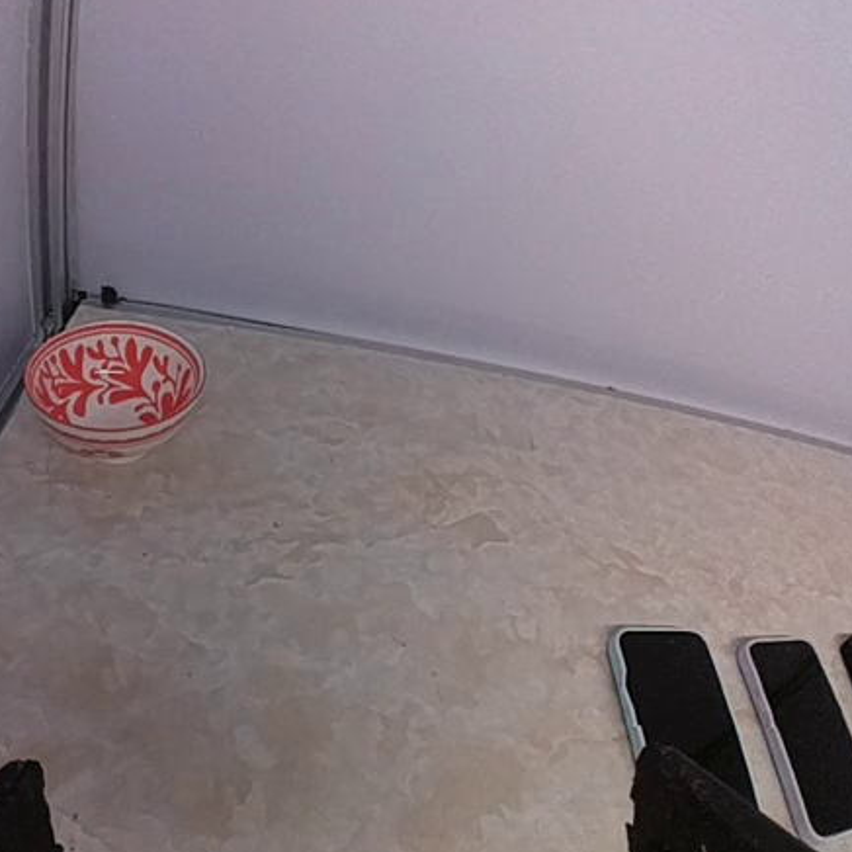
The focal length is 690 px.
In a straight line, how far is the phone case near [774, 743] from the fingertips?
=> 39.3 centimeters
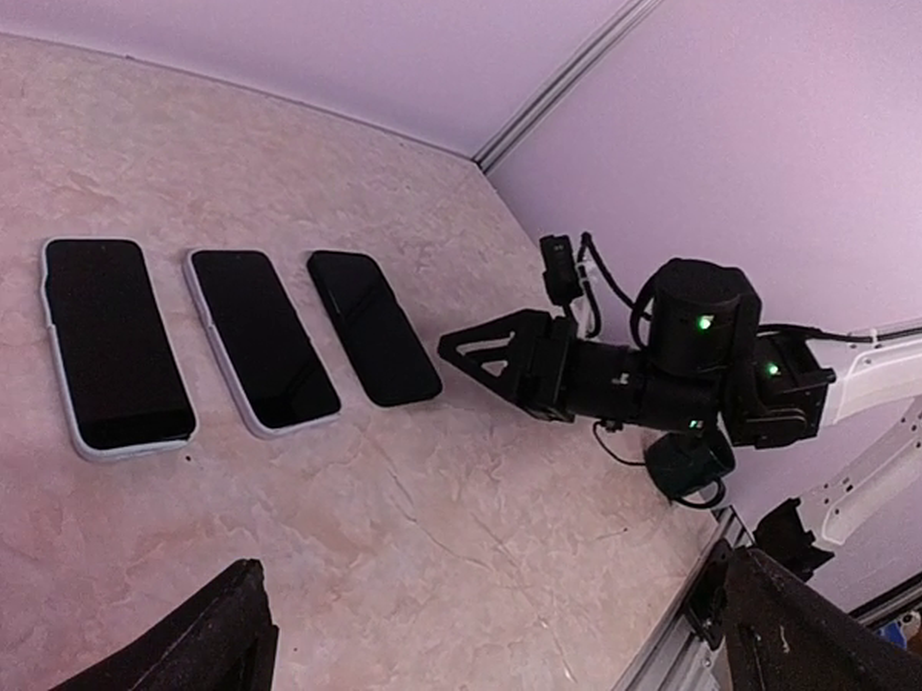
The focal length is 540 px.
In a straight line, how far is the phone case near [100, 456] from the fingertips?
=> 23.5 centimeters
